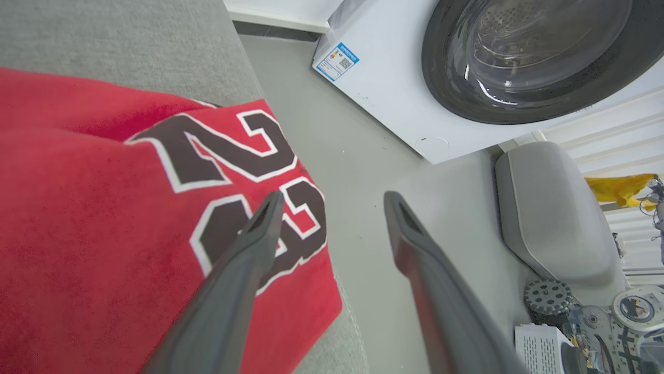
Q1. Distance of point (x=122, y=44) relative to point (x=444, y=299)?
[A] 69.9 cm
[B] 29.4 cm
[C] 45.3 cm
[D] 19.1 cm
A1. [D]

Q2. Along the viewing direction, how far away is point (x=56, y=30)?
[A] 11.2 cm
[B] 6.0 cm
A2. [A]

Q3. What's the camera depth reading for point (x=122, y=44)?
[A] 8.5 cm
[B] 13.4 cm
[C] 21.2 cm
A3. [B]

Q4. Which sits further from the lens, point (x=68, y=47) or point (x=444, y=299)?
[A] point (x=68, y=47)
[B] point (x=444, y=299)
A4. [A]

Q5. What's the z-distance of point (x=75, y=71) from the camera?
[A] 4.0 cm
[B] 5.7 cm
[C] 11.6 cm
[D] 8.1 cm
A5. [C]

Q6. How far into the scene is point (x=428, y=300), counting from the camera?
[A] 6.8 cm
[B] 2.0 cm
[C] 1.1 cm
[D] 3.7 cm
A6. [A]

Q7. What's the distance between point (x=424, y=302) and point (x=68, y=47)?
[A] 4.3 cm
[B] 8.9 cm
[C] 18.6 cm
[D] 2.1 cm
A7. [C]

